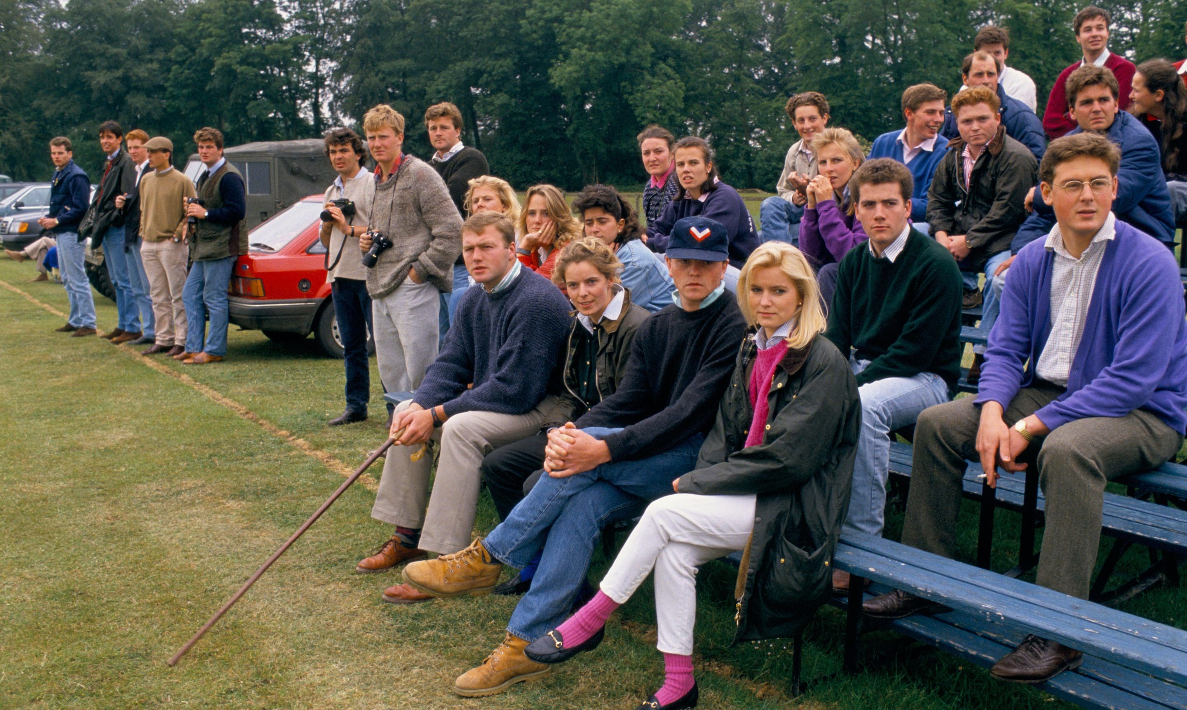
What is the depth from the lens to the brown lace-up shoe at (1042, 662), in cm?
285.5
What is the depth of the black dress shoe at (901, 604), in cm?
339.1
